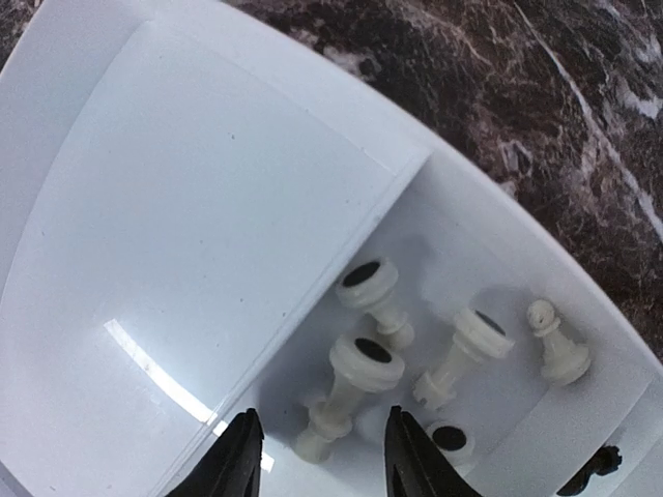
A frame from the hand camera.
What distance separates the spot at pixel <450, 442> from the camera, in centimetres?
I'd estimate 9.1 centimetres.
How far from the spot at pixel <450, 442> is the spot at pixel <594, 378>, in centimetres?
Close to 4.7 centimetres.
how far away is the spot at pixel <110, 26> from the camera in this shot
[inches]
About 3.7 inches.
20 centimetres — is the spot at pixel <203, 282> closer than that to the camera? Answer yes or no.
Yes
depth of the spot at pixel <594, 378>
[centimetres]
It's 7.6 centimetres away.
